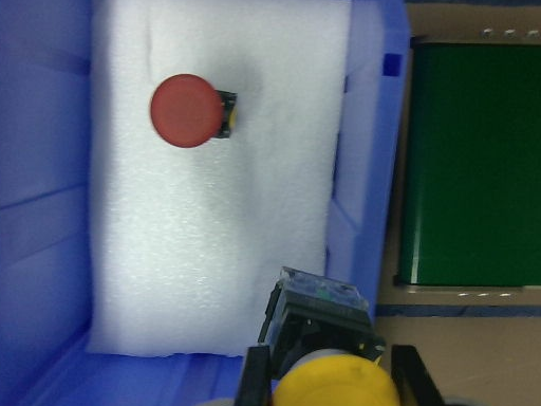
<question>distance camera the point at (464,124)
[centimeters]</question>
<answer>30.3 centimeters.</answer>
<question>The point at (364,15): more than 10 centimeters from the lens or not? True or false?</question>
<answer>True.</answer>
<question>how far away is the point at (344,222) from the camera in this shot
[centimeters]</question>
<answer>28.8 centimeters.</answer>
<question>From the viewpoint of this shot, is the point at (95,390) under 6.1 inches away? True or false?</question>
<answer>False.</answer>
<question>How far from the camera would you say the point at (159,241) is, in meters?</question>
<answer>0.341 meters.</answer>
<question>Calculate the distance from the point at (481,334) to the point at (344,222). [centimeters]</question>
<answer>19.9 centimeters.</answer>
